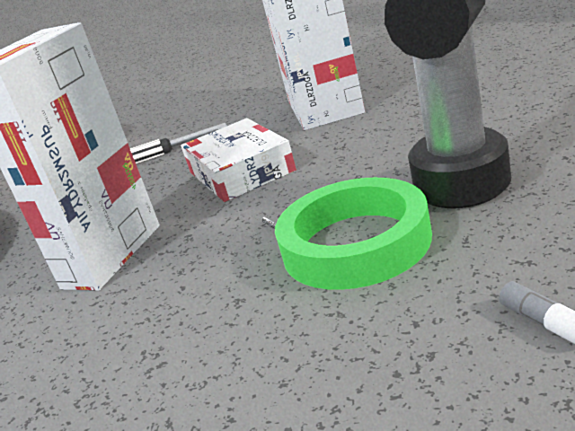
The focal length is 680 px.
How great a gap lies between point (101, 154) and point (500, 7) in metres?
0.600

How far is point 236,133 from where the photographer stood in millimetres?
622

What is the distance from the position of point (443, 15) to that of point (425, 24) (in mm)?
12

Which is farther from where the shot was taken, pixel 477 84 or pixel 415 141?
pixel 415 141

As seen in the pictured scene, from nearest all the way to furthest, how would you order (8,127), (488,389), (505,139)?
(488,389) < (8,127) < (505,139)

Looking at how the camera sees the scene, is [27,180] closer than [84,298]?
Yes

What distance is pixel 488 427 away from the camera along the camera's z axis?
0.303 metres

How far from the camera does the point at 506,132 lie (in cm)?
55.7

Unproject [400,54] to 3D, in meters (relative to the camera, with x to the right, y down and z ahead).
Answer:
(0.134, -0.192, 0.808)

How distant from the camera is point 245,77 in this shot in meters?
0.882

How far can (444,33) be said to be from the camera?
16.27 inches

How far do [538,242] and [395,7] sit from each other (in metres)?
0.168

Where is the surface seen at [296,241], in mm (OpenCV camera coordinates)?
(6, 17, 438)

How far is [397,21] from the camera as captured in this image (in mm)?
421

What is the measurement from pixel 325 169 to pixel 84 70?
0.692 feet

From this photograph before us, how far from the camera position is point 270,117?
72.8 cm

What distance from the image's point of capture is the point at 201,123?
0.766m
